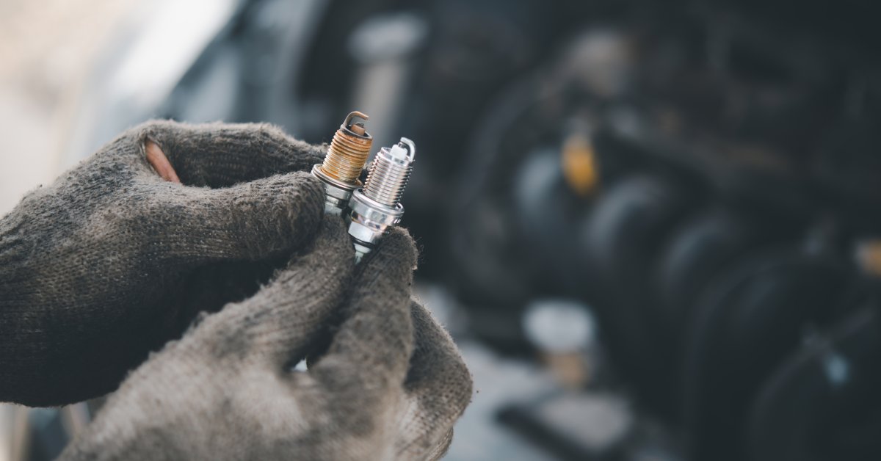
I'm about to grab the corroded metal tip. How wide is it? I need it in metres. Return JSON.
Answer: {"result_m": 0.013}
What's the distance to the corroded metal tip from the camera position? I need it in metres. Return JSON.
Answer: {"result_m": 0.352}
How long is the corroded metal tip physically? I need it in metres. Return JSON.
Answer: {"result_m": 0.024}
